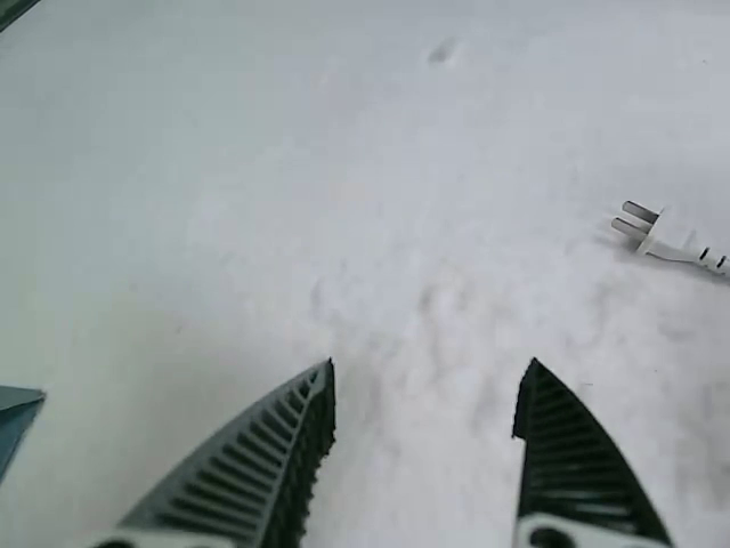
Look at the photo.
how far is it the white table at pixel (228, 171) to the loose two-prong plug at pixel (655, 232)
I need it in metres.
About 0.215 metres apart.
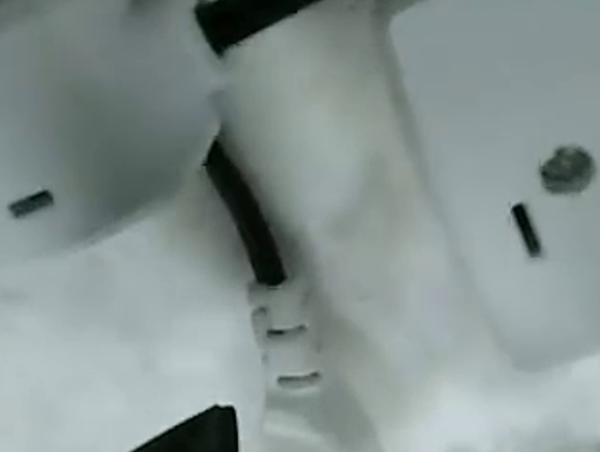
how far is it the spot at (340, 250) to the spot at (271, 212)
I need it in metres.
About 0.011 metres apart.
